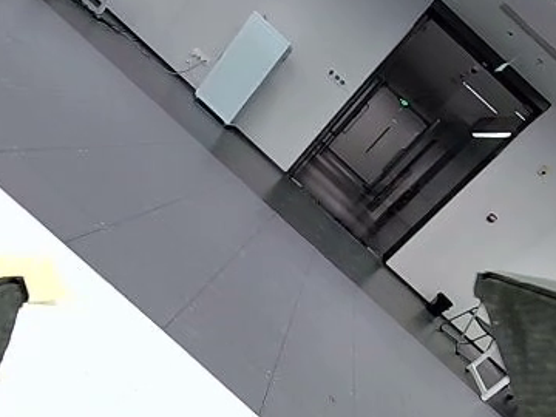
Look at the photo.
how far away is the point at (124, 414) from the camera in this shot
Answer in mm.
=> 334 millimetres or so.
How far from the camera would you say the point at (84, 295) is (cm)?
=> Roughly 41.1 centimetres from the viewpoint.
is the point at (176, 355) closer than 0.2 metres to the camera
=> no
